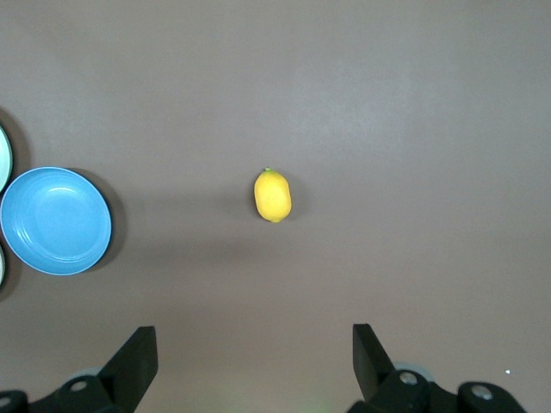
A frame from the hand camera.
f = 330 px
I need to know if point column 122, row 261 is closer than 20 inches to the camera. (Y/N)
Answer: N.
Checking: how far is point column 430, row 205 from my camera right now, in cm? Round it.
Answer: It's 59 centimetres away.
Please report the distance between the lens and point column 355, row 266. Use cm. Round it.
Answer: 62 centimetres, roughly.
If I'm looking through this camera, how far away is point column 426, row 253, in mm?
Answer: It's roughly 609 millimetres from the lens.
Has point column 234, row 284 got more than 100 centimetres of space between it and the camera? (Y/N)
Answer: N.
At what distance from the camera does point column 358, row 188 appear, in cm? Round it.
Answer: Close to 59 centimetres.
